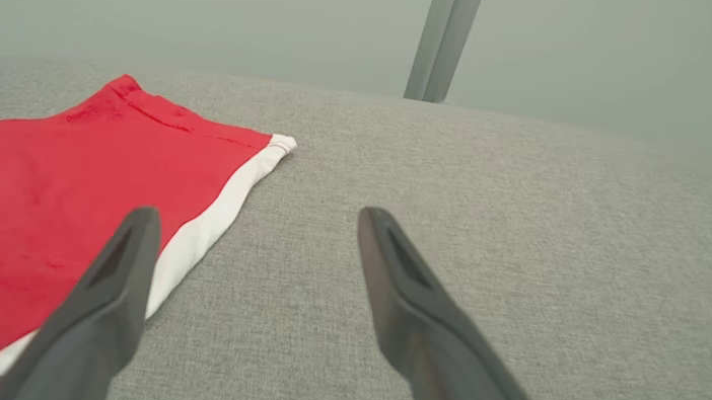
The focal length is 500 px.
### Which has the larger depth value, the point at (207, 285) or the point at (618, 211)?
The point at (618, 211).

### How far off is the point at (52, 91) from whoever took this picture?
About 35.2 cm.

### Depth estimate for the point at (534, 60), please.
About 82.3 cm.

### Give the depth of the point at (366, 146) relative to the camera.
About 37.1 cm.

### Can you tell how far the point at (365, 173) is from the camera?
About 33.7 cm.

### Is the point at (63, 61) less than 95 cm from the camera? Return a boolean.
True

